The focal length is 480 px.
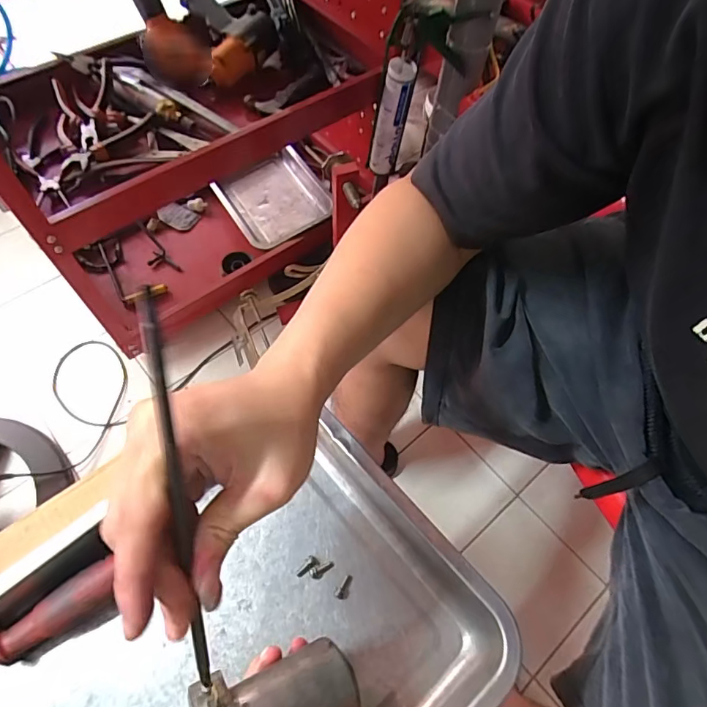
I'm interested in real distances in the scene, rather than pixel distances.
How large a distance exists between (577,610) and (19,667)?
78.3 centimetres

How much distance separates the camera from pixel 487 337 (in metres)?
0.423

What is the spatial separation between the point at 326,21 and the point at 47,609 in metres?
0.999

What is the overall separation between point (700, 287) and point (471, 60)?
0.707m

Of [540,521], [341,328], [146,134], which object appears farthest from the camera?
[540,521]

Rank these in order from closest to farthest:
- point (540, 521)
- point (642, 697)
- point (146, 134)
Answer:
point (642, 697), point (146, 134), point (540, 521)

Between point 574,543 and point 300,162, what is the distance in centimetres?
100.4

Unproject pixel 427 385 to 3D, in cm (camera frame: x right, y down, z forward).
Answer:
(8.2, 3.5, 53.2)

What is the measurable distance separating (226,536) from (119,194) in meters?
0.591

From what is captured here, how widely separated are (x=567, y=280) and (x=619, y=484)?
183 mm

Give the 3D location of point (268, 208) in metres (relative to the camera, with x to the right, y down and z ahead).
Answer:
(-0.196, -0.333, 1.100)

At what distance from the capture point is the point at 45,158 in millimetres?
747

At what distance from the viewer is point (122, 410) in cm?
93.8

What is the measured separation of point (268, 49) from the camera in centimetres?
87.5

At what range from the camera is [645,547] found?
0.411 meters

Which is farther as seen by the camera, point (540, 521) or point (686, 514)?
point (540, 521)

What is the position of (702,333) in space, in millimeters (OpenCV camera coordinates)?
(215, -12, 294)

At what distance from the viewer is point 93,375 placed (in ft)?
3.324

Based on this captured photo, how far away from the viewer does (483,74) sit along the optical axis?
851 millimetres

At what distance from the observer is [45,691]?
34.9cm

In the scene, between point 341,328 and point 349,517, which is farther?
point 349,517

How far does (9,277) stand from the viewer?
3.757 ft

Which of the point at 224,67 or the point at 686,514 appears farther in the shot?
the point at 224,67
